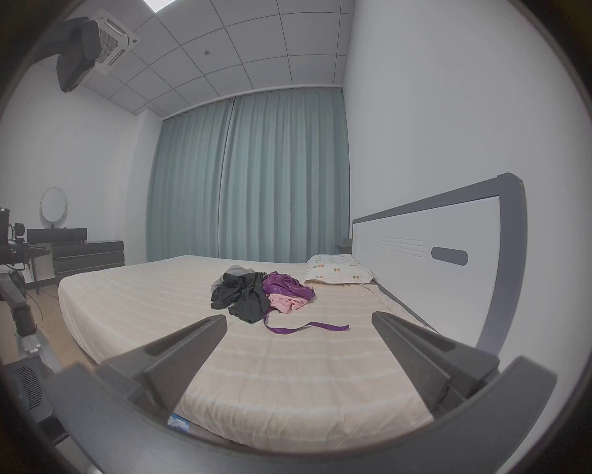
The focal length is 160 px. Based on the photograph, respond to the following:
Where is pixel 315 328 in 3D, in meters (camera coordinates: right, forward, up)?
(0.070, 0.500, -0.310)

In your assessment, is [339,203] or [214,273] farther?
[339,203]

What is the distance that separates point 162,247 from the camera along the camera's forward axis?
217.9 centimetres

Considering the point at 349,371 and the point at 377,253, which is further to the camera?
the point at 377,253

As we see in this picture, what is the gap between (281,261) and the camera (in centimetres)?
197.0

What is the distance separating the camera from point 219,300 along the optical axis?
2.040 ft

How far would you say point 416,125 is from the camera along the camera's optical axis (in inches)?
18.38

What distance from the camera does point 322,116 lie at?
1.855 m

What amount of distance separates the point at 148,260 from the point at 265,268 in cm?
256.6

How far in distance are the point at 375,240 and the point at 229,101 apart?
2897 millimetres

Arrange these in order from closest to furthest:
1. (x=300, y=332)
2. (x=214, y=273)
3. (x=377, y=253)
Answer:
1. (x=300, y=332)
2. (x=377, y=253)
3. (x=214, y=273)

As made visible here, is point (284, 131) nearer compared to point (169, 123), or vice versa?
point (284, 131)

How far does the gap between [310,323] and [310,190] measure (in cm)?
166.1

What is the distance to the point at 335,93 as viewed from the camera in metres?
1.812

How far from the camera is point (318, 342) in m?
0.423

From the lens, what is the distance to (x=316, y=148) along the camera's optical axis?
1.888 metres

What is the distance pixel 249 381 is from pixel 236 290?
0.484 m

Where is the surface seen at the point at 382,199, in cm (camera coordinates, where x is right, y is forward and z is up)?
(53.6, 89.4, 23.2)

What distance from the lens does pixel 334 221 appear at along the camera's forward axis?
191.3 cm

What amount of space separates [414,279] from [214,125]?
9.770 feet

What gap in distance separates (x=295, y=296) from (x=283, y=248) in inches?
51.42

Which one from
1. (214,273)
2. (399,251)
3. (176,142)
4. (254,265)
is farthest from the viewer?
(176,142)

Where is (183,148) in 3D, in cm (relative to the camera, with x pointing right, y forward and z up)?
(-185.1, 208.9, 146.1)
